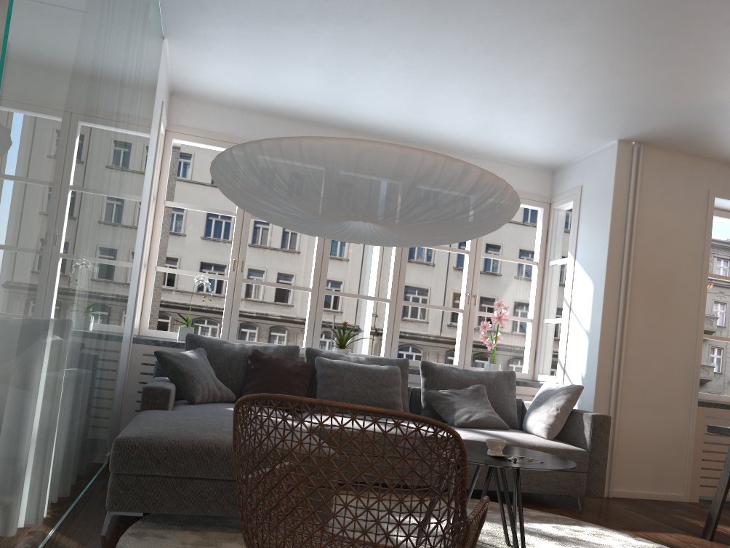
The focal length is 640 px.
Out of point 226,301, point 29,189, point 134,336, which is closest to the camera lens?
point 29,189

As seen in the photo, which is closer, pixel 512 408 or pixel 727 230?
pixel 512 408

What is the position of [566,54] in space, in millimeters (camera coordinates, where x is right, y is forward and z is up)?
(1213, 3972, 1310)

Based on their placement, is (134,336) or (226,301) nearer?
(134,336)

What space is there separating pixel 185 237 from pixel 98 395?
6017 centimetres

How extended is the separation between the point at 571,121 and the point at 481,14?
1608mm

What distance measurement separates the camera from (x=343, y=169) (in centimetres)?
249

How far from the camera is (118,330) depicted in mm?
3826

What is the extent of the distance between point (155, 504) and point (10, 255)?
142 centimetres

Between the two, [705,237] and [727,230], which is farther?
[727,230]

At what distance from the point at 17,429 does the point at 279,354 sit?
284 centimetres

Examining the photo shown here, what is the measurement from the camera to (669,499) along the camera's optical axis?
196 inches

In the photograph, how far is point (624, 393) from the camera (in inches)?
196

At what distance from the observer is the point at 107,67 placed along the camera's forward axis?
2.57 meters

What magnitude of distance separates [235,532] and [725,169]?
4865 millimetres

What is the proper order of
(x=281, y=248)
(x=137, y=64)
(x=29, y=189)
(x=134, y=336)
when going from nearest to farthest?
(x=29, y=189), (x=137, y=64), (x=134, y=336), (x=281, y=248)

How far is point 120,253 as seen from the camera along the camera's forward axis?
354cm

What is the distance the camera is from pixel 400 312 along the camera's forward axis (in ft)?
18.3

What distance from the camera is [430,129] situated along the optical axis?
17.8ft

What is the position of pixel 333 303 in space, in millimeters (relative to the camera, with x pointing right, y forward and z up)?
(-2916, 59273, -2702)

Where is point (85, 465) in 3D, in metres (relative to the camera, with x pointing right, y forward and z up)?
(-1.41, 3.18, -0.96)

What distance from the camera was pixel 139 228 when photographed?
4286mm

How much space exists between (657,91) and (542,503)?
9.31ft
